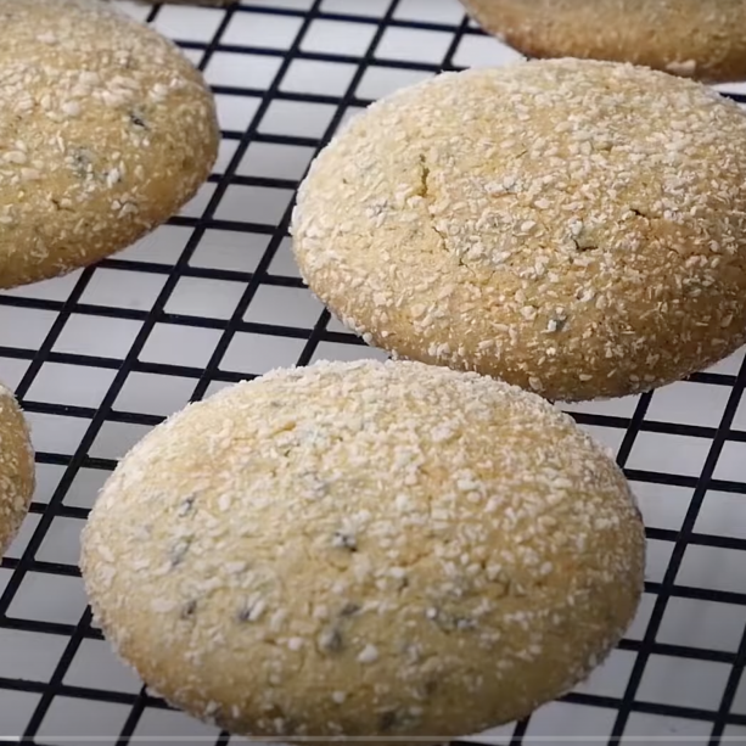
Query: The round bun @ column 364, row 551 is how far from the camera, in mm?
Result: 386 mm
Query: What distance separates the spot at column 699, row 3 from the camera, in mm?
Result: 505 mm
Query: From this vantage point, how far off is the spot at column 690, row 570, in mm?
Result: 452 mm
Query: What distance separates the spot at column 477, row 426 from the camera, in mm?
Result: 407 mm
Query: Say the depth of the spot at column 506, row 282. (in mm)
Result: 439 mm
